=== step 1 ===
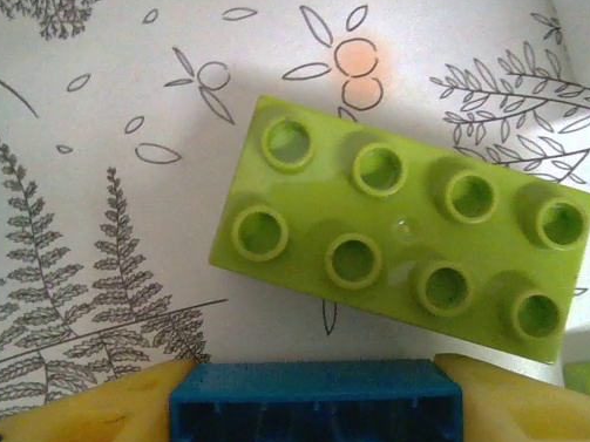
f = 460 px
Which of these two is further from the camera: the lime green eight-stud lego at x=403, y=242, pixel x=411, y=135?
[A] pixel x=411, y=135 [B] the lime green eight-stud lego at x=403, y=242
[A] pixel x=411, y=135

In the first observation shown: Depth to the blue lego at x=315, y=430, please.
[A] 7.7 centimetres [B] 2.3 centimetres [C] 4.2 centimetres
[A] 7.7 centimetres

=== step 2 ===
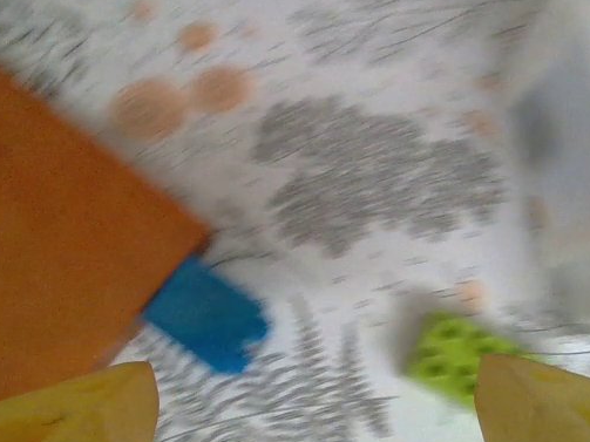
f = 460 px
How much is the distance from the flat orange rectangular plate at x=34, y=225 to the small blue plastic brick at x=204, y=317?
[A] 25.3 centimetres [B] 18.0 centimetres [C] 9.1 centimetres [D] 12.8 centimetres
[C] 9.1 centimetres

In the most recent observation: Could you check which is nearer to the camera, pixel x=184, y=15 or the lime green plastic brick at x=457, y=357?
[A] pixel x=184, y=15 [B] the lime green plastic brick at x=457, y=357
[B] the lime green plastic brick at x=457, y=357

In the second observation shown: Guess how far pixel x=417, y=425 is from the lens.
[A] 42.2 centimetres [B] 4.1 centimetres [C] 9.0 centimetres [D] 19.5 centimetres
[D] 19.5 centimetres

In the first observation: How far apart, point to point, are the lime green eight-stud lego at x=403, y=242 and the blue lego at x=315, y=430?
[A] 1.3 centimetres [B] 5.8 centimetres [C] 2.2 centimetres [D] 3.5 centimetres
[D] 3.5 centimetres

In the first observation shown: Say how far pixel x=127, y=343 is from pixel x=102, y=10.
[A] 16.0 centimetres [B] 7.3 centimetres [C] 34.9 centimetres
[B] 7.3 centimetres

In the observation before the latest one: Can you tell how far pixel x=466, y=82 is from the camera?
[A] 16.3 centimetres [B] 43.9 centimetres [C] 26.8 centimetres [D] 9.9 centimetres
[D] 9.9 centimetres

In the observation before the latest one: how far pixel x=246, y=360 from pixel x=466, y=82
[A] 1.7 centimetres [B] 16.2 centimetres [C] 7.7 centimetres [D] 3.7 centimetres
[C] 7.7 centimetres

